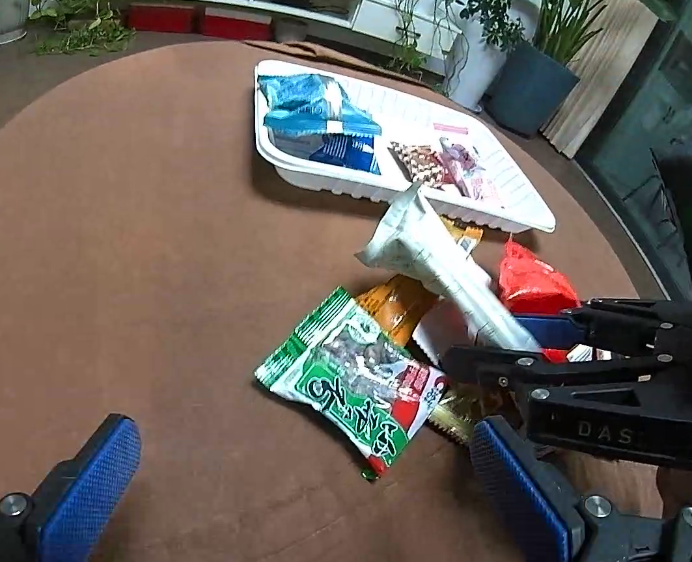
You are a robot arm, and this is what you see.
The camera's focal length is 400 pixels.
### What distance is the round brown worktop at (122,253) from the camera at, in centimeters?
21.9 cm

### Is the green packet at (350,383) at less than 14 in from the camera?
yes

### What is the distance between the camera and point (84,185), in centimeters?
24.3 cm

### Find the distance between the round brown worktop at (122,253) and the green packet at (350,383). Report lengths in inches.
6.2 in

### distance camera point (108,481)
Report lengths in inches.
3.1 in

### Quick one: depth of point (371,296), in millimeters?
245 mm

